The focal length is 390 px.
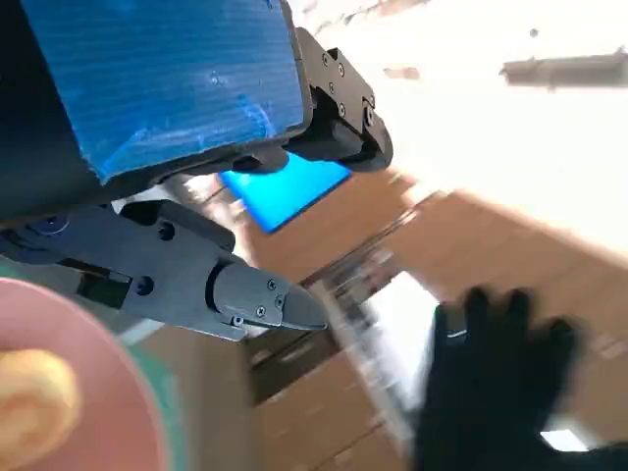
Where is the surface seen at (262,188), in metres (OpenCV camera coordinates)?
(-0.154, -0.150, 1.180)

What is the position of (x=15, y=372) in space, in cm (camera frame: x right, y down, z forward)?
(-21.3, 9.6, 27.2)

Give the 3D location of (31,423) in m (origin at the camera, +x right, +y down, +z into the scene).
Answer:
(-0.203, 0.134, 0.276)

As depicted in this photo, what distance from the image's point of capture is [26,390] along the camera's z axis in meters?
0.276

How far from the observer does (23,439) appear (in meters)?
0.271

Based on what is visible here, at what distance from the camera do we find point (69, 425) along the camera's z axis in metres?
0.295

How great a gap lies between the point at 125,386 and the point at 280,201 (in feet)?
3.060

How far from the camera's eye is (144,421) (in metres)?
0.302

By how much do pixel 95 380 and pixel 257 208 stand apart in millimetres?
916

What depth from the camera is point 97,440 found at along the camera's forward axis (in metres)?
0.293

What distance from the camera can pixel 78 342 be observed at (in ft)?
1.014

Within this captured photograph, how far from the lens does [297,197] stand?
4.014 feet

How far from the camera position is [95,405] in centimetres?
30.6

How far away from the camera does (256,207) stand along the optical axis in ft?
3.942
